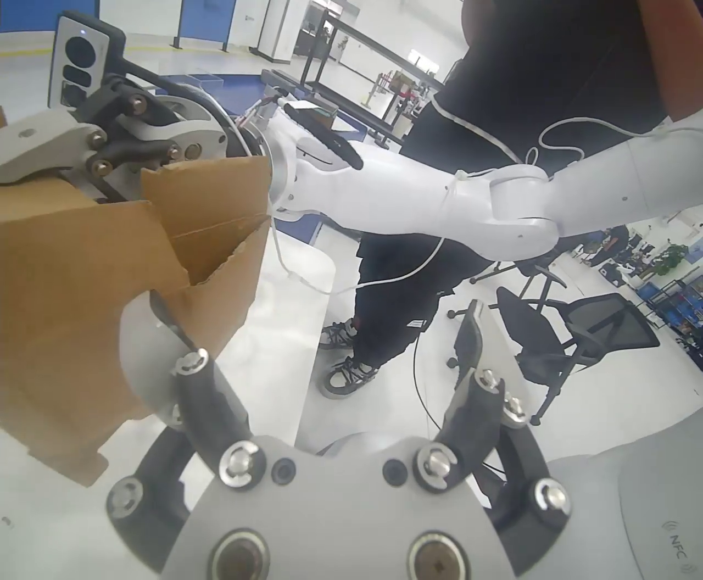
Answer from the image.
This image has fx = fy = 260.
In this image, which is closer: the spot at pixel (x=579, y=405) or the spot at pixel (x=191, y=367)?
Answer:
The spot at pixel (x=191, y=367).
How far do you reckon the spot at pixel (x=435, y=322) is from the spot at pixel (x=157, y=35)? Use m.
Answer:
4.76 m.
Depth-wise, which is further back, the spot at pixel (x=435, y=322) or the spot at pixel (x=190, y=490)?
Answer:
The spot at pixel (x=435, y=322).
